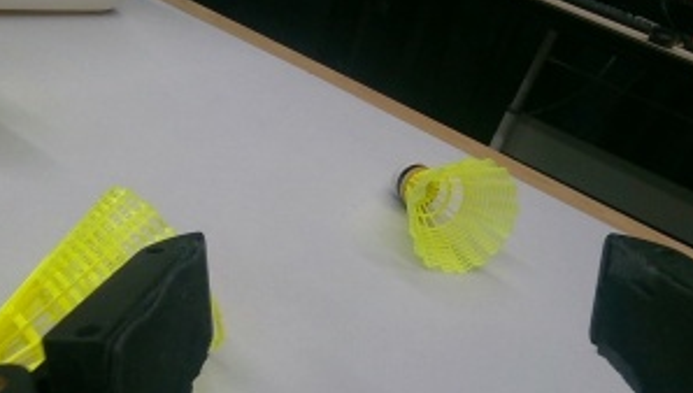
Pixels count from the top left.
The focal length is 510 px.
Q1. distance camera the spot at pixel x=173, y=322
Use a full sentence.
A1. The photo places the spot at pixel x=173, y=322 at a depth of 3.1 in.

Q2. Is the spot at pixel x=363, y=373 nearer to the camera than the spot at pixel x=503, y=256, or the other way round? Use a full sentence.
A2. Checking the spot at pixel x=503, y=256 against the spot at pixel x=363, y=373, the one with less depth is the spot at pixel x=363, y=373.

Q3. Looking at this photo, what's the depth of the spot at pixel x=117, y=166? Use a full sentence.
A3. Measured from the camera, the spot at pixel x=117, y=166 is 10.6 in away.

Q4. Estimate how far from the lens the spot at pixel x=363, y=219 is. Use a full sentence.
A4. The depth of the spot at pixel x=363, y=219 is 11.6 in.

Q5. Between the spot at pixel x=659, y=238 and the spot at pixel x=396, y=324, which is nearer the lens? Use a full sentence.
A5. Looking at the spot at pixel x=396, y=324 and the spot at pixel x=659, y=238, what sits nearer the lens is the spot at pixel x=396, y=324.

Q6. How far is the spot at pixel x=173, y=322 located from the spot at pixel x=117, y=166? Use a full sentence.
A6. In the real scene, the spot at pixel x=173, y=322 and the spot at pixel x=117, y=166 are separated by 8.4 in, point to point.

